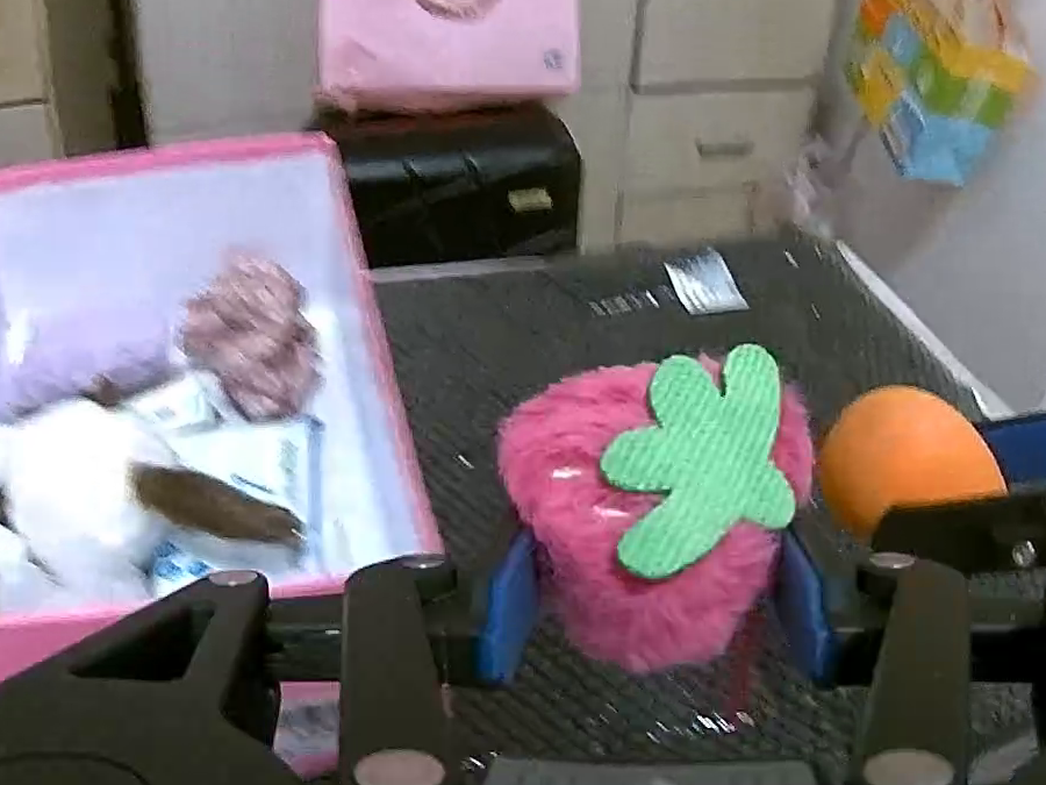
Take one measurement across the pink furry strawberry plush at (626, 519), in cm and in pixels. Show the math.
Actual size ~ 5.2 cm
Edges: (537, 395), (721, 652)
Size in pixels = sqrt((721 - 537)**2 + (652 - 395)**2) = 316 px
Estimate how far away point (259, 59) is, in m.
1.012
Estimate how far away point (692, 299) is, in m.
0.530
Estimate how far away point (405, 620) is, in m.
0.090
